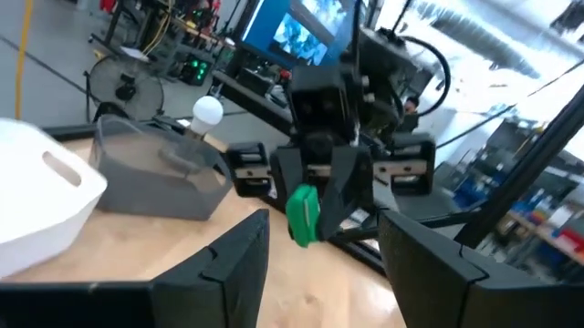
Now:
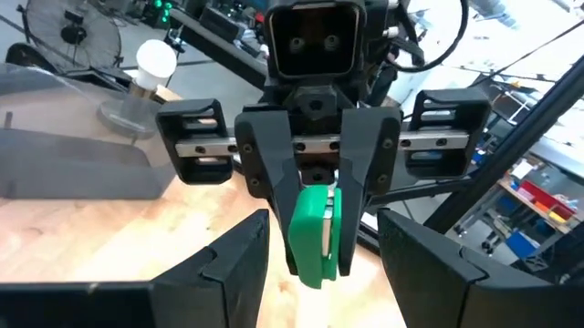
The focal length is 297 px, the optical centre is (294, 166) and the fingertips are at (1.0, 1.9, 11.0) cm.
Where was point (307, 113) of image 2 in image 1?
[313, 150]
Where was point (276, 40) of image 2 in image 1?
[294, 105]
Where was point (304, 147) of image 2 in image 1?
[314, 172]
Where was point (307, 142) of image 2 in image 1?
[316, 169]
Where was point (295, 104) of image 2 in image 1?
[306, 144]
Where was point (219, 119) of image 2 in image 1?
[262, 154]
